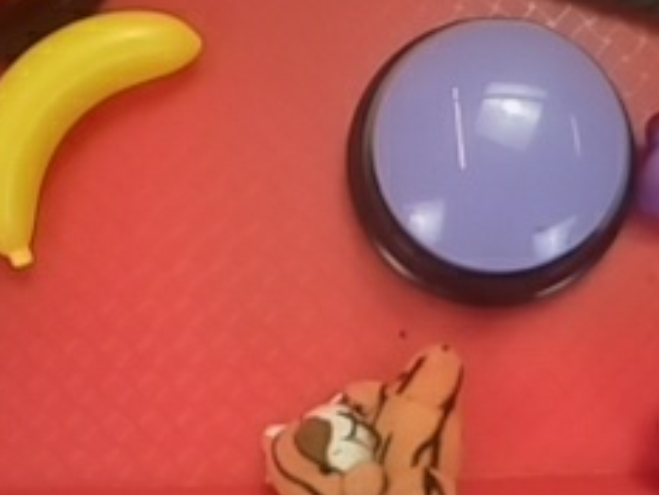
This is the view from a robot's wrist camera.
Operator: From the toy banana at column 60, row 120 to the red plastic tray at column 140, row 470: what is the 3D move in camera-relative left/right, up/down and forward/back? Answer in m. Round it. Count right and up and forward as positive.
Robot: 0.02, -0.11, 0.01
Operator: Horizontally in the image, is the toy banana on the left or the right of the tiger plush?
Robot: left
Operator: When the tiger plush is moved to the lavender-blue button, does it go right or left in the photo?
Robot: right
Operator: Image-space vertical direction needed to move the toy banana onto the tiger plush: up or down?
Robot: down
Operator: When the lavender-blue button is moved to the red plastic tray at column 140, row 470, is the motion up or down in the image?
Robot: down
